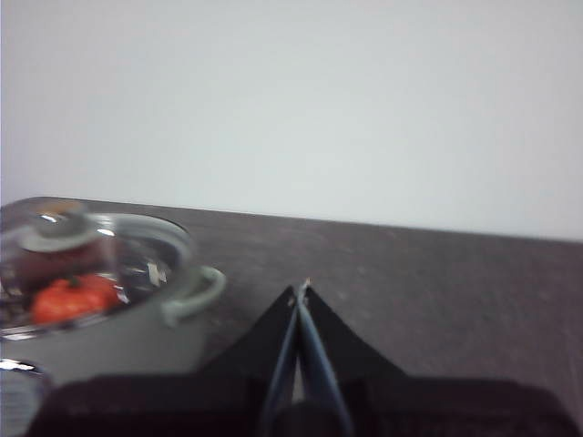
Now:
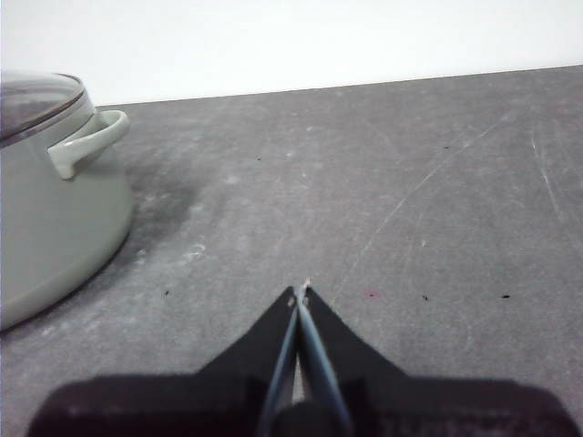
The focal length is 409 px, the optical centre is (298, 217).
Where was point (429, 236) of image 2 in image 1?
hidden
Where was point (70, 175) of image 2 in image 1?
[176, 325]
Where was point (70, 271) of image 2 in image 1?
hidden
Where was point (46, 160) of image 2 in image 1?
[162, 315]
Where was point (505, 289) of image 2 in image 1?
out of view
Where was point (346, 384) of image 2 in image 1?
on the gripper
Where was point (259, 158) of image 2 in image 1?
hidden
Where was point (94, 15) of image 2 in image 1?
[194, 140]
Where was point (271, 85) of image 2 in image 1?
[331, 214]
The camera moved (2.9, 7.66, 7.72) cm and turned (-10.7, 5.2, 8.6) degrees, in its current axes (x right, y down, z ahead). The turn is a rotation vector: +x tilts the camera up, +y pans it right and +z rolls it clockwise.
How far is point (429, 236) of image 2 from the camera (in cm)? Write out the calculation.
In image 1: hidden, so can't triangulate
Depth by eye ≈ 34.7 cm
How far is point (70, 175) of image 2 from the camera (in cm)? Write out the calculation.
In image 1: (176, 325)
Lens distortion: small
Corrected for the turn = (176, 325) rotated by (10.7, -5.2, -8.6) degrees = (152, 268)
Parallax in y = 268 - 175 = 93 px
Pixels from centre = 268 - 217 = 51 px
Depth = (focal length · move down - pixels from centre · move ahead) / parallax = (409 · 7.66 - 51 · 7.72) / 93 = (3132.94 - 393.72) / 93 = 2739.22 / 93 = 29.5 cm
